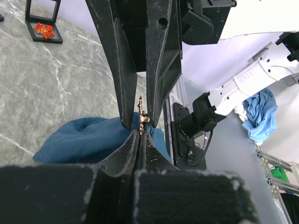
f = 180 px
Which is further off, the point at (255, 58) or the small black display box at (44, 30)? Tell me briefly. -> It's the point at (255, 58).
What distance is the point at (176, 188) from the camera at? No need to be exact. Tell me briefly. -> 3cm.
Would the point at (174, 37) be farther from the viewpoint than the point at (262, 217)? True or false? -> False
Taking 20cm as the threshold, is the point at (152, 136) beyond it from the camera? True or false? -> True
